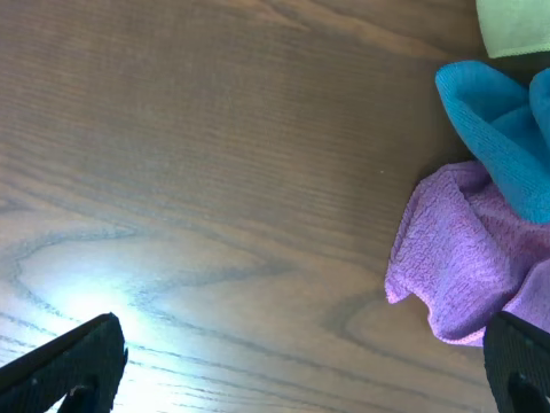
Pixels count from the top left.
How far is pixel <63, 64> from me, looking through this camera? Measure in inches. 11.0 in
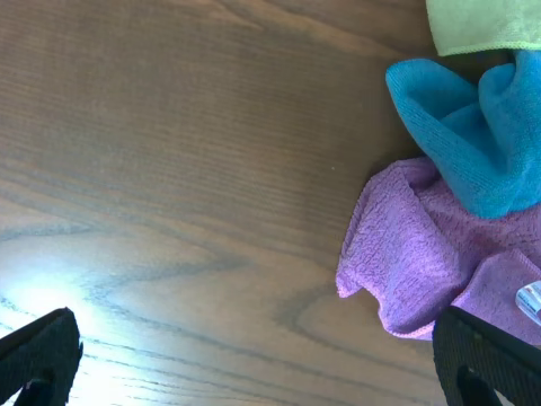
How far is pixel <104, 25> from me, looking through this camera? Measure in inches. 10.6 in
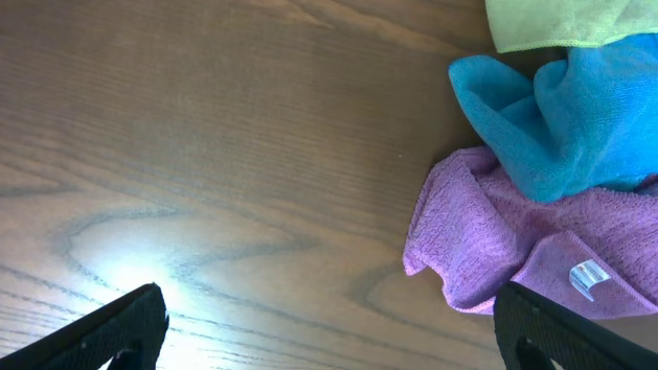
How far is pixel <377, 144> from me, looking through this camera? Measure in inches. 11.4 in
